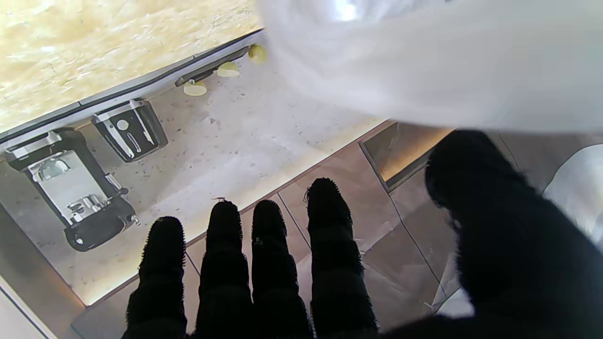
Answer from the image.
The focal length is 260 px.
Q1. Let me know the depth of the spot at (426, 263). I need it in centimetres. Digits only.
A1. 64

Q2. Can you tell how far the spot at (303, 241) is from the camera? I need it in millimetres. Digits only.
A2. 577

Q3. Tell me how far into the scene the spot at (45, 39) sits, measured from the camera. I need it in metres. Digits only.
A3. 0.25

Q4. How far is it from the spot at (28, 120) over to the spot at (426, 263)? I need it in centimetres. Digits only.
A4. 86

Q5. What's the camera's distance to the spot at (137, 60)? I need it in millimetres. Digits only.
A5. 405

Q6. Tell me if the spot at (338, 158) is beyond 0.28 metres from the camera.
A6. yes

